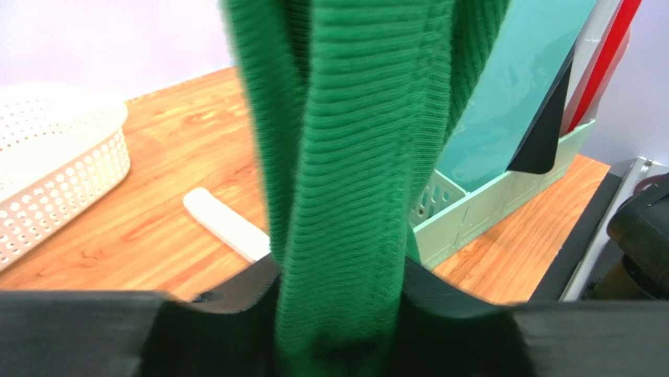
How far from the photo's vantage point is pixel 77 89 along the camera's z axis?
0.469m

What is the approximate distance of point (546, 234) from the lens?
0.395 metres

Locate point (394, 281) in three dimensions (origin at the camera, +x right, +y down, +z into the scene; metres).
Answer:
(0.013, 0.021, 0.080)

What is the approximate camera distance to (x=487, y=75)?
318 mm

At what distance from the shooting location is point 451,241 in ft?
1.128

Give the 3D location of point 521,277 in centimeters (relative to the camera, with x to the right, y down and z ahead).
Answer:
(19.1, 9.0, 35.2)

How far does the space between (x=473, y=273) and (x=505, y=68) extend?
20.4cm

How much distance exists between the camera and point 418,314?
6.5 centimetres

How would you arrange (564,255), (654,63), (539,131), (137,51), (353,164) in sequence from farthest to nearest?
1. (137,51)
2. (654,63)
3. (564,255)
4. (539,131)
5. (353,164)

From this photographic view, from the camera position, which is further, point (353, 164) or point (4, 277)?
point (4, 277)

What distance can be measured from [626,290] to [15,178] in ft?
2.305

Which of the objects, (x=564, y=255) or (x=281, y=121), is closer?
(x=281, y=121)

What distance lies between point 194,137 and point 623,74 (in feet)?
2.110

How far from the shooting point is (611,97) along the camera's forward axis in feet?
1.627

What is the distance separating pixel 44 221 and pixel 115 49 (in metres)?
0.370

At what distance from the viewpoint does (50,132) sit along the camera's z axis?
0.508 m

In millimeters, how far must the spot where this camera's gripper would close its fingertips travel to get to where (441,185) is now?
216

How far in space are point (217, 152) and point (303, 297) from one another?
47.5cm

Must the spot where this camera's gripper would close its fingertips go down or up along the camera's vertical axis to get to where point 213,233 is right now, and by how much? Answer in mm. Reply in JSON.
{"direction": "down", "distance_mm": 29}

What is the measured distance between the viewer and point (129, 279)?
1.130 feet

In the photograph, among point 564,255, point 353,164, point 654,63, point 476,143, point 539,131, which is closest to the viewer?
point 353,164

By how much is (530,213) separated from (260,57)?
0.441m

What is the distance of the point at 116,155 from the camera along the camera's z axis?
423 millimetres

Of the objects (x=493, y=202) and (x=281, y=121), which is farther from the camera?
(x=493, y=202)

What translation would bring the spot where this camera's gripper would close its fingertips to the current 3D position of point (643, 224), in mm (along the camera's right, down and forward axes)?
(217, 4, 89)

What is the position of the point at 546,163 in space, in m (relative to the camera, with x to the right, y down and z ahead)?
(0.195, -0.027, 0.317)

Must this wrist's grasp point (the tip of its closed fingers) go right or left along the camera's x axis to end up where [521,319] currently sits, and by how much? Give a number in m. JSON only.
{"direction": "right", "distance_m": 0.020}
